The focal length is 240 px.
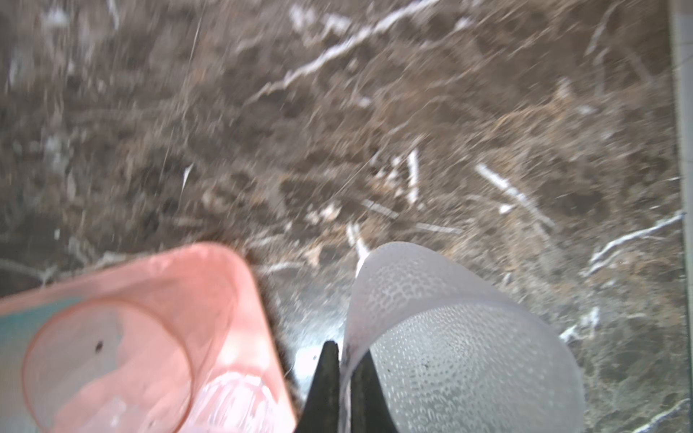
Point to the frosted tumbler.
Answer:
(468, 356)

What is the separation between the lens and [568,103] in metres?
0.198

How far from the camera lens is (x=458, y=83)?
7.48 inches

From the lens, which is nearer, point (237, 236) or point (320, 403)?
point (320, 403)

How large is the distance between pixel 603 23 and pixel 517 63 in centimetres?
7.7

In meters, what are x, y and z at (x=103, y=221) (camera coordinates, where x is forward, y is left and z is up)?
(0.179, 0.180, -0.005)

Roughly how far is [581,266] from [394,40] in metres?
0.238

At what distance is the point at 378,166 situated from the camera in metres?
0.191

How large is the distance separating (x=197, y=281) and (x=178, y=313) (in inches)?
1.08

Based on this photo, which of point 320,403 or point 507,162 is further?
point 507,162

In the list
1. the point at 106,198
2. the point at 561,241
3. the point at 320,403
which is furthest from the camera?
the point at 561,241

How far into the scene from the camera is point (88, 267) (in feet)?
0.594

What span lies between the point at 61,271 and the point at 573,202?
0.408 m

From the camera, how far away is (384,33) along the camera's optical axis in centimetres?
18.3

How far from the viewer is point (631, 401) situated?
0.227 meters

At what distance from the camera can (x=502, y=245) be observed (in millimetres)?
204

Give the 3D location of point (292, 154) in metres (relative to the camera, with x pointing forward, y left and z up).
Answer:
(0.185, 0.041, 0.043)

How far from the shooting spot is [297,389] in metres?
0.201
